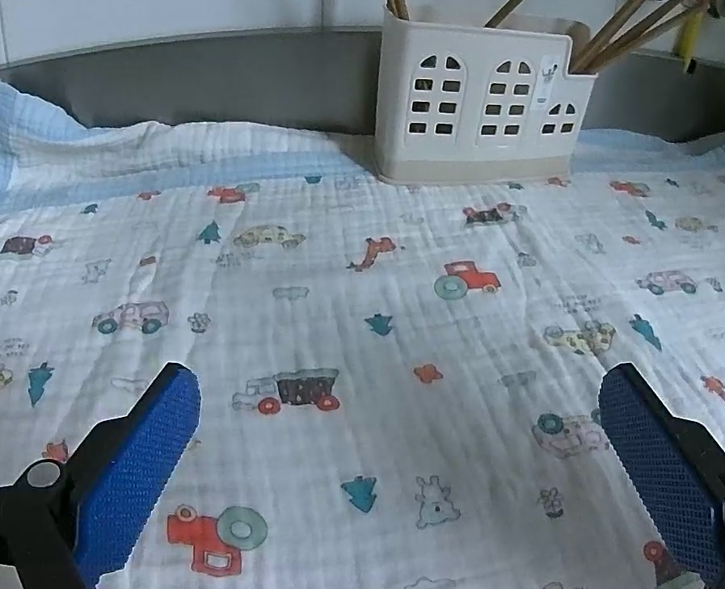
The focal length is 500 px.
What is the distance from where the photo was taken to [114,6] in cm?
36.2

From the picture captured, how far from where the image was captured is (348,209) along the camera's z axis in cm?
38.7

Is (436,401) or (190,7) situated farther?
(190,7)

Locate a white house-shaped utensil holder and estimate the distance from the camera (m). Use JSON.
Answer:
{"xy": [479, 101], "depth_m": 0.370}

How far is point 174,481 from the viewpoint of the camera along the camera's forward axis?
8.38 inches

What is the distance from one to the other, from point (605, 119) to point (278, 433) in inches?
19.88

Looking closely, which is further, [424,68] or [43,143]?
[43,143]

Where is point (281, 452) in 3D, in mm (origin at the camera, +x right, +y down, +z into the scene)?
(-39, 77, 230)

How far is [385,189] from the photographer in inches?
16.17

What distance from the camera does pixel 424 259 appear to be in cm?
34.1

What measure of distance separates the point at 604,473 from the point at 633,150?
436 millimetres

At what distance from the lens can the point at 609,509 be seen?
203mm

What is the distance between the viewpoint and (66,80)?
1.255ft

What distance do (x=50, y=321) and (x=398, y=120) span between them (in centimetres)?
30.0

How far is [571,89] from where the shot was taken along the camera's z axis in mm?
380

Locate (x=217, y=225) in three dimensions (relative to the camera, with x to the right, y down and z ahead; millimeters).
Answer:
(-111, -51, 365)

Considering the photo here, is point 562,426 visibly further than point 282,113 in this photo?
No

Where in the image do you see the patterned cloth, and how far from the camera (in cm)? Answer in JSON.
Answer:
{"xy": [361, 302], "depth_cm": 31.0}

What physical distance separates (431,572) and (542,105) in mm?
363
